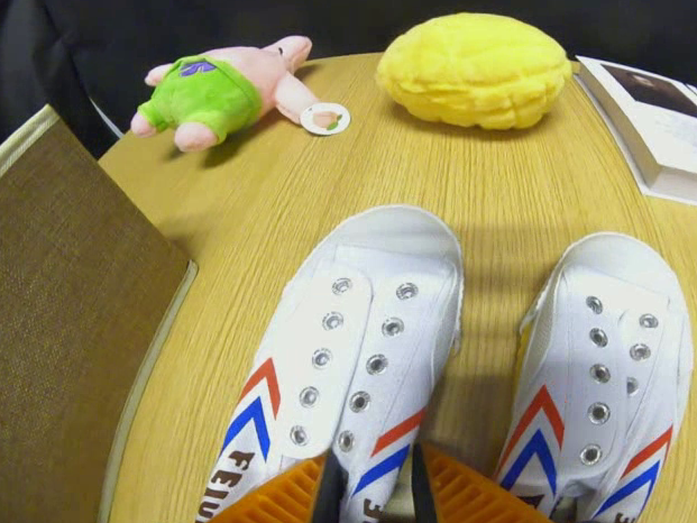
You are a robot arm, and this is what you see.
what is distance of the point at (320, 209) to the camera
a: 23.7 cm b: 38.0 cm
a
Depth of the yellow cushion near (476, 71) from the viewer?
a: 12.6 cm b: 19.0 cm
b
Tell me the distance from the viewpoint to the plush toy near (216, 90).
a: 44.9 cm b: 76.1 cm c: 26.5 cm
c
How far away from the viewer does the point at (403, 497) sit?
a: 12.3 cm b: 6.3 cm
a
